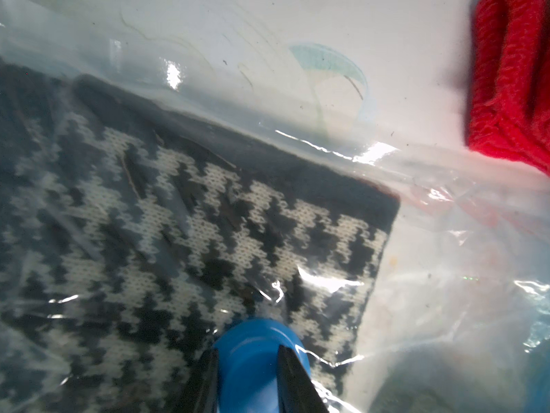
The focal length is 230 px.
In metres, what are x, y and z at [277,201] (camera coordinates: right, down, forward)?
(0.001, -0.002, 0.127)

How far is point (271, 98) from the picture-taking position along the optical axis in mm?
136

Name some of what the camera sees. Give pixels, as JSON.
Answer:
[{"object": "blue valve cap", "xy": [257, 339]}]

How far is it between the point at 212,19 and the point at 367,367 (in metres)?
0.213

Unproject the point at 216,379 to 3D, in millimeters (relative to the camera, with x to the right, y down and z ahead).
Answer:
(-20, 55, 74)

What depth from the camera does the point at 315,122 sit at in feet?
0.475

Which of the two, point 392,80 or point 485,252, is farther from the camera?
point 485,252

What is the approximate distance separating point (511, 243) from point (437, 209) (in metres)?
0.076

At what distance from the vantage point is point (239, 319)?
4.50 inches

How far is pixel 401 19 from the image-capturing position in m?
0.171

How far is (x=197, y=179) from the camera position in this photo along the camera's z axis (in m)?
0.114

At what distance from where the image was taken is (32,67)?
0.095m

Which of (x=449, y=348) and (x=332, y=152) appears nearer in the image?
(x=332, y=152)

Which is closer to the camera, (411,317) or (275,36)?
(275,36)

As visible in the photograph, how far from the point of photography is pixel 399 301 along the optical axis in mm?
160

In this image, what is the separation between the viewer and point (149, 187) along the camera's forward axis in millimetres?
105

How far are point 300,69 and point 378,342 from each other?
167 millimetres

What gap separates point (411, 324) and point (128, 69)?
220 millimetres
